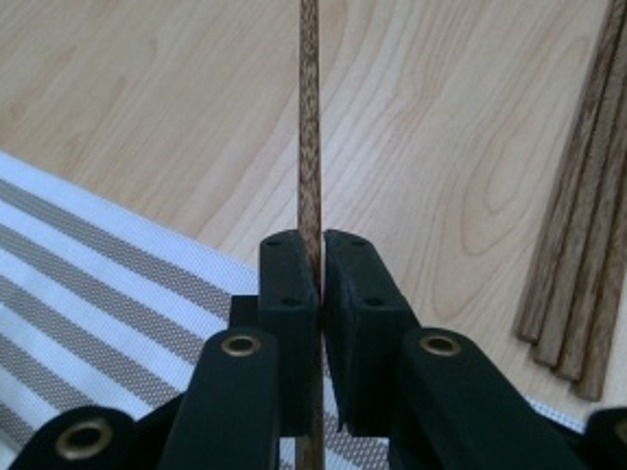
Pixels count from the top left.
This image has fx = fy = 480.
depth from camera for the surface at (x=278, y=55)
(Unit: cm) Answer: 26.5
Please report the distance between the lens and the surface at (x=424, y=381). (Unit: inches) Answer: 2.5
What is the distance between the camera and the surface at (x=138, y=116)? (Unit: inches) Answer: 10.3
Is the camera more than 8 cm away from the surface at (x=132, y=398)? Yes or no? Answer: yes
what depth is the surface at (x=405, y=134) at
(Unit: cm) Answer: 22.7
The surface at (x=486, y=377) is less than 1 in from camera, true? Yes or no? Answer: no
